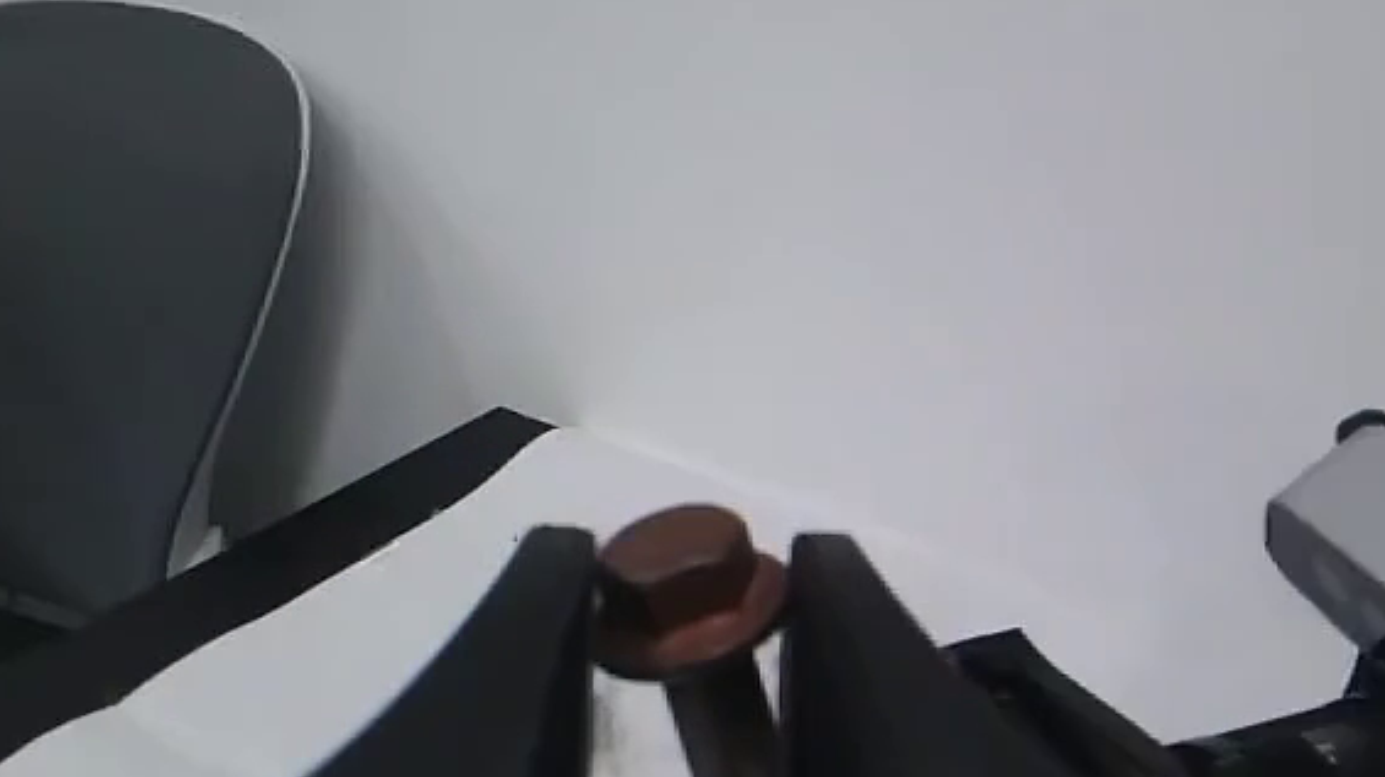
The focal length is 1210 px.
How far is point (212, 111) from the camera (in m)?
0.891
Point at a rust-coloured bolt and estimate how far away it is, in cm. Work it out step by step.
Location: (687, 589)
Endpoints: (601, 593), (783, 593)
Apparent span = 783 - 601 = 182 px
Actual span: about 1.7 cm
Depth = focal length * actual span / apparent span = 1210 * 1.7 / 182 = 11.3 cm
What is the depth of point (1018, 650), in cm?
25.8
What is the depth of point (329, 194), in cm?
93.7
